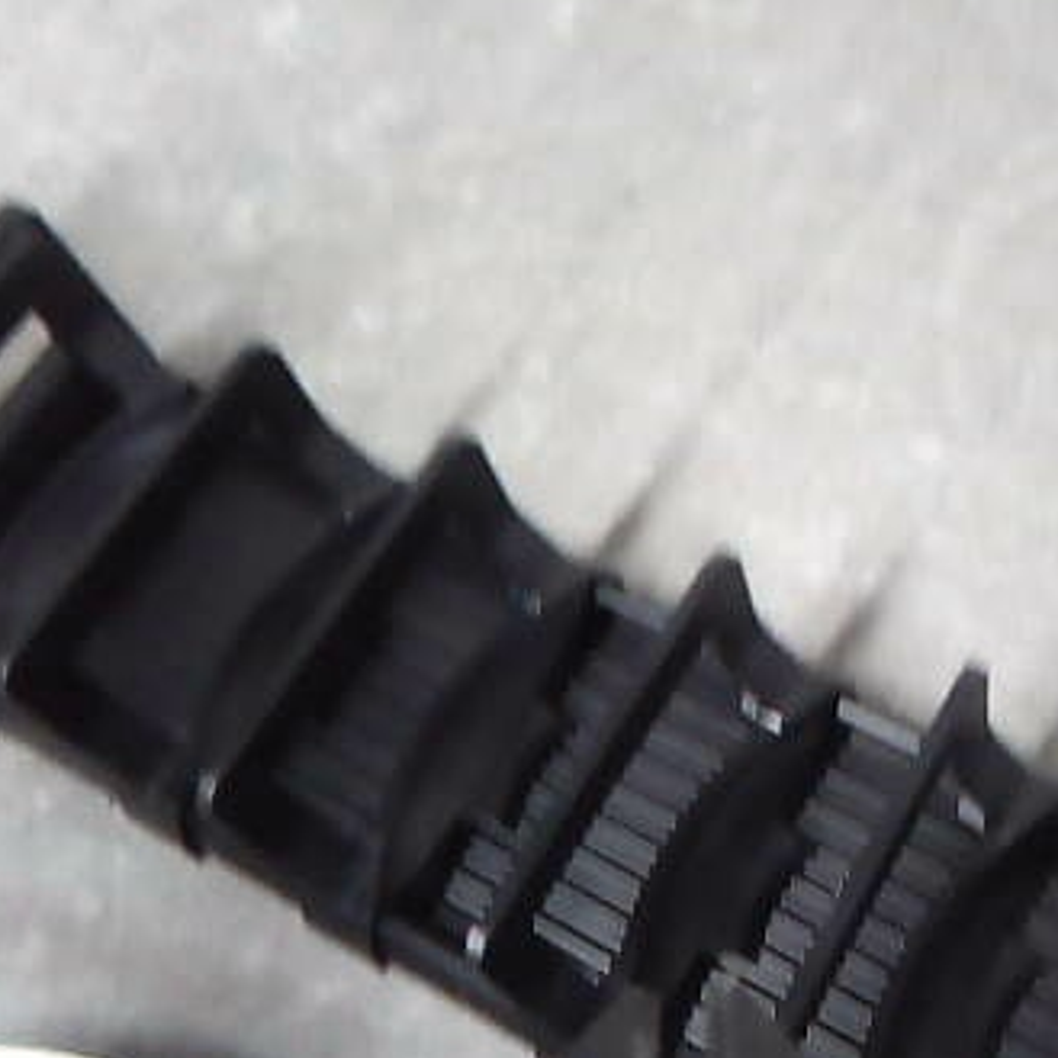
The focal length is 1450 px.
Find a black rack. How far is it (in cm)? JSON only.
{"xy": [381, 625], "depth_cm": 36.0}
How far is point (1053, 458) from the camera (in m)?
0.401
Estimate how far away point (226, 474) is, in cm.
38.8
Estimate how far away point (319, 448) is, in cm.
40.4
